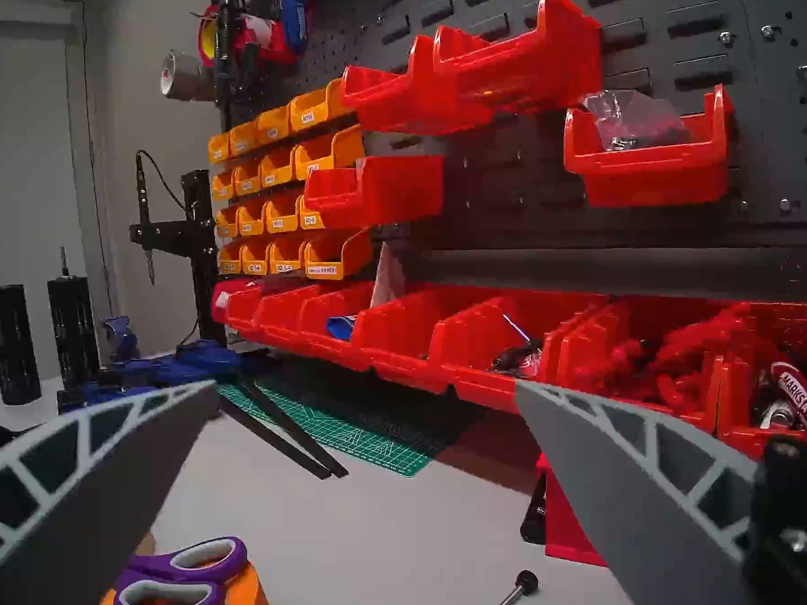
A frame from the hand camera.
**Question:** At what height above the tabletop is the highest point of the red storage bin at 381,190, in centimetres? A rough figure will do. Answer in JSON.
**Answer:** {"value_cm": 31}

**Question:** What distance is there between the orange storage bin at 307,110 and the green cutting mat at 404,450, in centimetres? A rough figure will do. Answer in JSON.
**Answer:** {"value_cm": 48}

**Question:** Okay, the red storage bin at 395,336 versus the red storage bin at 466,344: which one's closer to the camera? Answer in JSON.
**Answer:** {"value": "red storage bin at 466,344"}

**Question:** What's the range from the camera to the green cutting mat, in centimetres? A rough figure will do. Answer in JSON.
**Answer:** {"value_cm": 47}

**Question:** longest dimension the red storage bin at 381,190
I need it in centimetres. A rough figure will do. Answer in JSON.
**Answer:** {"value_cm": 18}

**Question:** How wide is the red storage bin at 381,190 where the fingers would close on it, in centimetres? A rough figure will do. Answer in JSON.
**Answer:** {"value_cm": 7}

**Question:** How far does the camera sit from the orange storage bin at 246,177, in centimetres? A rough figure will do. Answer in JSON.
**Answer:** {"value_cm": 83}

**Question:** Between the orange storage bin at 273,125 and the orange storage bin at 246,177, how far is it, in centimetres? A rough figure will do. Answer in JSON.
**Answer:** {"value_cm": 15}

